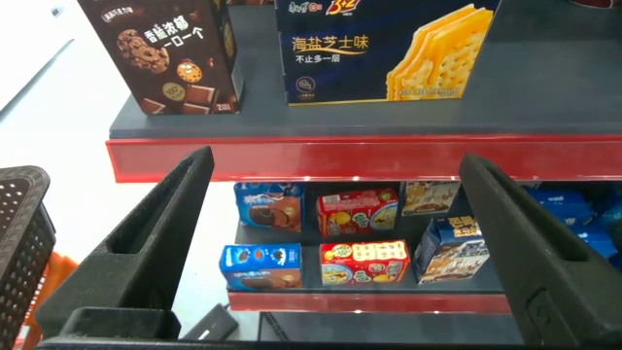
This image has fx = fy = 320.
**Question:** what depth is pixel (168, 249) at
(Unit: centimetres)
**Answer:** Roughly 9.1 cm

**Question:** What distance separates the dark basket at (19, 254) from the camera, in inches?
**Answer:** Roughly 11.1 in

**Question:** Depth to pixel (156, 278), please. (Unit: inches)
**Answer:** Roughly 3.3 in

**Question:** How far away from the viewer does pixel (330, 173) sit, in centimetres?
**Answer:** Roughly 27.1 cm

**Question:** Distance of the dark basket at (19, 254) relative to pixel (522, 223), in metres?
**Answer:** Roughly 0.377 m

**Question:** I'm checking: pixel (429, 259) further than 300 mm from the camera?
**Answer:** Yes

